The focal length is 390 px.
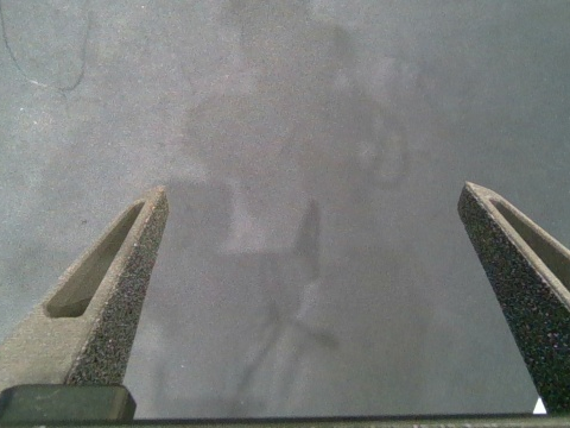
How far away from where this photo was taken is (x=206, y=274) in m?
0.269

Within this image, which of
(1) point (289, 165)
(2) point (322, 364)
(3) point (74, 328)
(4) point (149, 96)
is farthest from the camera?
(2) point (322, 364)

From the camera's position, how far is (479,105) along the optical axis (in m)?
0.307

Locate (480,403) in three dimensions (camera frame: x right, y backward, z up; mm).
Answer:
(171, -336, -166)

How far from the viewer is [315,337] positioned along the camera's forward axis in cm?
29.3

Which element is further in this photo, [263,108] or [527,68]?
[527,68]

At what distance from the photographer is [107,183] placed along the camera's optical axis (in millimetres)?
248

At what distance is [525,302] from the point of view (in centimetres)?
9.2

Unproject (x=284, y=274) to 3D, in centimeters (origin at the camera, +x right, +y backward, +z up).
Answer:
(-0.1, -28.2, -4.4)

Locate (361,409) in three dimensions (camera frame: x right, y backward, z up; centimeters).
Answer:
(6.1, -30.9, -15.7)

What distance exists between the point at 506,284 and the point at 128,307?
0.311 feet

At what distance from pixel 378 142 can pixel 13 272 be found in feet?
0.860

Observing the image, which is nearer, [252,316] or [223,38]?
[223,38]

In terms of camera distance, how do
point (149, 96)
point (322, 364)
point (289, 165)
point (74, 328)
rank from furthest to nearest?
point (322, 364) → point (289, 165) → point (149, 96) → point (74, 328)

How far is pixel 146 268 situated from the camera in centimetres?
10.5

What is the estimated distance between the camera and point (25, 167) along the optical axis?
0.236 metres

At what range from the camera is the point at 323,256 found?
28.8 cm

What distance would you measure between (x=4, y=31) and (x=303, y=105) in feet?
0.620

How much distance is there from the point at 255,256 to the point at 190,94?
0.119m

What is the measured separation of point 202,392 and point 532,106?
345mm

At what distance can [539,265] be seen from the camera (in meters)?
0.088

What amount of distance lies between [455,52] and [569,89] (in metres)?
0.114
